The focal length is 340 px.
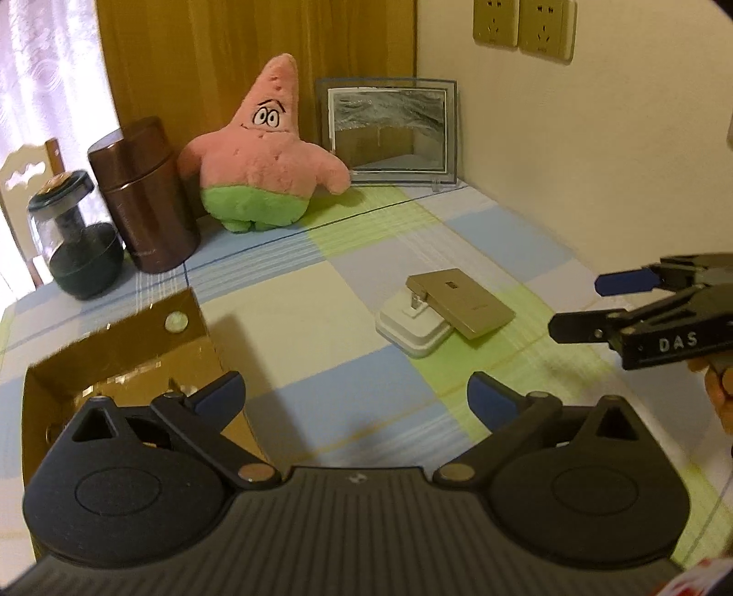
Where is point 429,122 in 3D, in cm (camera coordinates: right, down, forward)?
(11.2, -26.5, 48.3)

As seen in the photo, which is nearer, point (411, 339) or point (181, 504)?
point (181, 504)

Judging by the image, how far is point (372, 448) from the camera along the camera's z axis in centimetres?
24.9

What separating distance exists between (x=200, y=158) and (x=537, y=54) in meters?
0.471

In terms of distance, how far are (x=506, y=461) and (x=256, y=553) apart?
0.178ft

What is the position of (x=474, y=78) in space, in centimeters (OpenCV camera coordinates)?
(18.2, -32.9, 43.4)

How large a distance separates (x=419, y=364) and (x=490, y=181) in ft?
1.163

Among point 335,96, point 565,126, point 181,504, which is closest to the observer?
point 181,504

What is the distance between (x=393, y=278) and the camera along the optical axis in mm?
388

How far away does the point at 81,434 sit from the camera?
6.2cm

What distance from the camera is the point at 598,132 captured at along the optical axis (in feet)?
0.992

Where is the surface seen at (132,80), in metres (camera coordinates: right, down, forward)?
(-0.305, -0.286, 0.322)

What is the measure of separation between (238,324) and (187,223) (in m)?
0.184

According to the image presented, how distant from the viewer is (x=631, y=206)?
0.300 metres

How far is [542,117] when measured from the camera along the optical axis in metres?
0.367

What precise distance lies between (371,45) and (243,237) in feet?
1.252

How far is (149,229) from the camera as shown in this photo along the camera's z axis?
1.235ft

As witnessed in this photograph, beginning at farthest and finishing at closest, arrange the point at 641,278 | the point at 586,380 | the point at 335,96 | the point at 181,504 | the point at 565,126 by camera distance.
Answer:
the point at 335,96 → the point at 565,126 → the point at 586,380 → the point at 641,278 → the point at 181,504

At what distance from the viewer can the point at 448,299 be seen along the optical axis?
31.7 centimetres

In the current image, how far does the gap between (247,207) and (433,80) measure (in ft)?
1.131

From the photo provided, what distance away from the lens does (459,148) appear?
0.535m

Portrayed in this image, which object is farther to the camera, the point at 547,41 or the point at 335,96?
the point at 335,96

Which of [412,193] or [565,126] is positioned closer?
[565,126]
